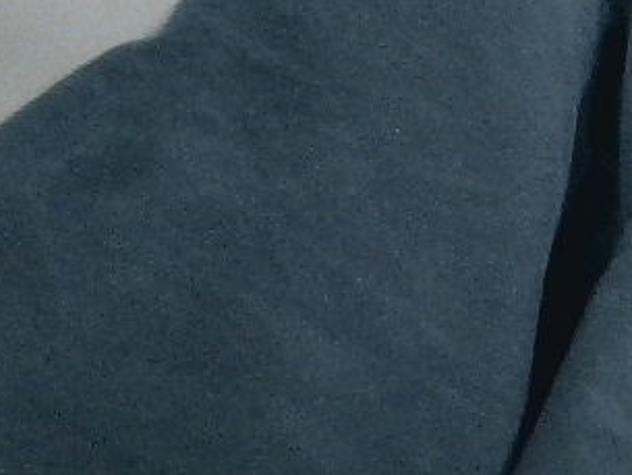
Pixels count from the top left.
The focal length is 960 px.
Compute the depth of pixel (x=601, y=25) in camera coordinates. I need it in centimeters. 23.4
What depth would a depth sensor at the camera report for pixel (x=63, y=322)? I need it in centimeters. 19.1
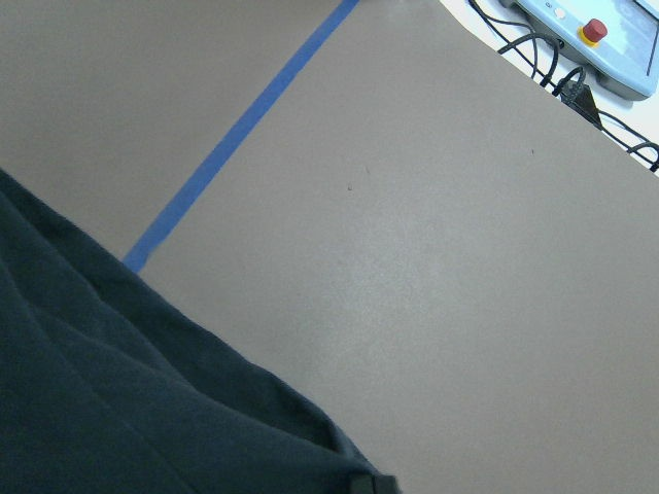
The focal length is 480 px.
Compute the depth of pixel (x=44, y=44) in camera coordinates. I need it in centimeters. 25.2
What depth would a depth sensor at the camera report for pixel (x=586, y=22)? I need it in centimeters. 65.8
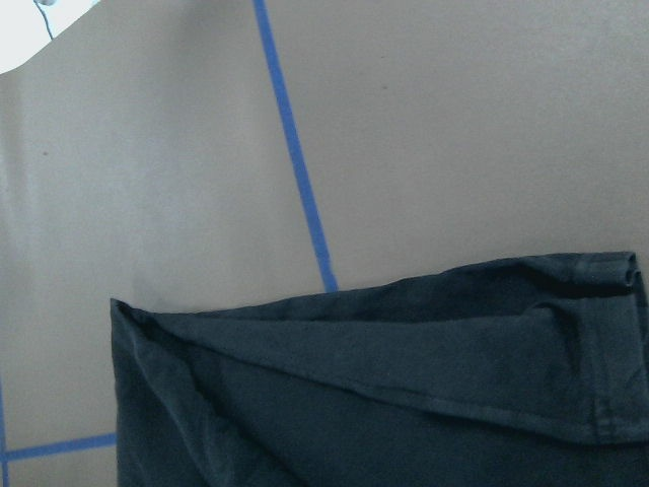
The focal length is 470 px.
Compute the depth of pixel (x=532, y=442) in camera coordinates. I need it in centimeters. 23.8
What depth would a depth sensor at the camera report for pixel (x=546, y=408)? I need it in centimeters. 23.6
